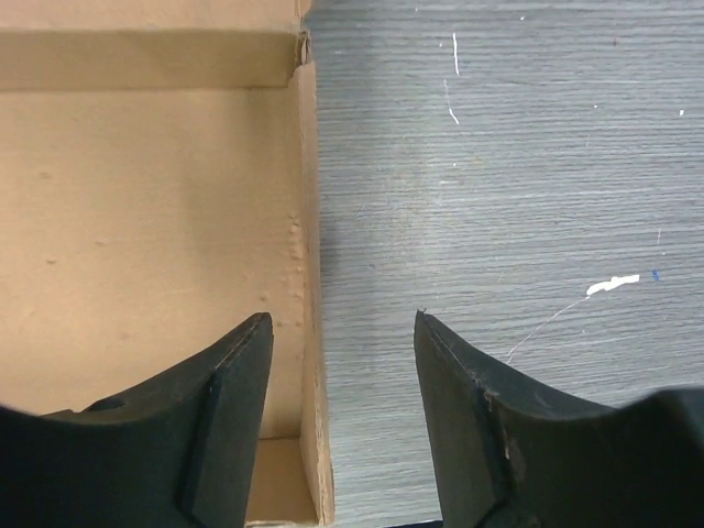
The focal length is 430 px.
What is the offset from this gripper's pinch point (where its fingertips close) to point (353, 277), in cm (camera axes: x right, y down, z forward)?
(0.6, -1.4, 6.6)

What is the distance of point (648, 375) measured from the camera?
0.258 m

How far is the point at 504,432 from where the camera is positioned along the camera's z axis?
0.064 m

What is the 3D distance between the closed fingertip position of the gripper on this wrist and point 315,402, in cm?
4.4

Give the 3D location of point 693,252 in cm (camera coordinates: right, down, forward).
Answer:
(19.4, -0.9, 23.8)

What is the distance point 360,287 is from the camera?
217 millimetres

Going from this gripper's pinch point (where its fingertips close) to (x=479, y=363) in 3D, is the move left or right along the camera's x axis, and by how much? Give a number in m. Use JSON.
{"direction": "right", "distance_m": 0.032}

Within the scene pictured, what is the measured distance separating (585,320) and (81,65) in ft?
0.874

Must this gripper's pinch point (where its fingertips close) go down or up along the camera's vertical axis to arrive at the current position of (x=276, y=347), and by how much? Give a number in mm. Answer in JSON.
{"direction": "down", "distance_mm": 22}

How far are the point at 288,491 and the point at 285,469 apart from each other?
0.015 meters

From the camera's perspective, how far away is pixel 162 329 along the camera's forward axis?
209mm

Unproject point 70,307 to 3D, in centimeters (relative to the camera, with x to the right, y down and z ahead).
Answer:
(-12.9, 1.8, 20.1)

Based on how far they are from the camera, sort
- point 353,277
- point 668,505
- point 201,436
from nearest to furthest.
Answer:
point 668,505
point 201,436
point 353,277

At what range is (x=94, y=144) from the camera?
0.601 ft

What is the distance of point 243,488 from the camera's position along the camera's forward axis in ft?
0.359

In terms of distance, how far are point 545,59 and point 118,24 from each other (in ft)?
0.582

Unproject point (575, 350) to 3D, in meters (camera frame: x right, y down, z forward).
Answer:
(0.132, 0.047, 0.246)

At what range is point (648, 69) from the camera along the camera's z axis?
20.6 centimetres

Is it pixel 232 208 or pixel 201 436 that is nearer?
pixel 201 436

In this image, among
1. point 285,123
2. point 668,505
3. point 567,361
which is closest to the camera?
point 668,505

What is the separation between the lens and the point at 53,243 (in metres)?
0.192

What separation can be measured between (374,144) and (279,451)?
0.158m

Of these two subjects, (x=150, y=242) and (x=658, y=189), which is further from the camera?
(x=658, y=189)

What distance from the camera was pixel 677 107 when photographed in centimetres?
21.4

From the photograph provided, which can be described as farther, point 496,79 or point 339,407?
point 339,407

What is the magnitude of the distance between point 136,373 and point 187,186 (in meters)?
0.097

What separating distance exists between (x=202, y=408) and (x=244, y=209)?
13.2cm
